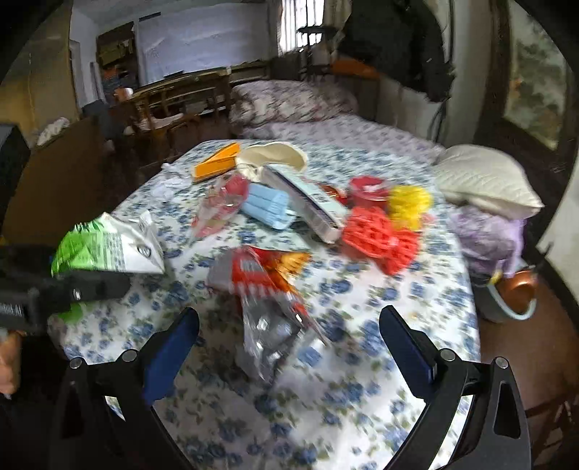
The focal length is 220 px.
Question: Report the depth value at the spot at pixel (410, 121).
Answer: It's roughly 121.2 centimeters from the lens.

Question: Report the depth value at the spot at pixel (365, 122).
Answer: It's roughly 122.7 centimeters from the lens.

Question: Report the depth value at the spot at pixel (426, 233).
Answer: It's roughly 22.0 centimeters from the lens.

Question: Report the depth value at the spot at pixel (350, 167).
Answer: It's roughly 33.6 centimeters from the lens.

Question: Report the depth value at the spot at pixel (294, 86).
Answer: It's roughly 125.7 centimeters from the lens.

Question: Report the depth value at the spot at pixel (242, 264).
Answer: It's roughly 10.6 centimeters from the lens.

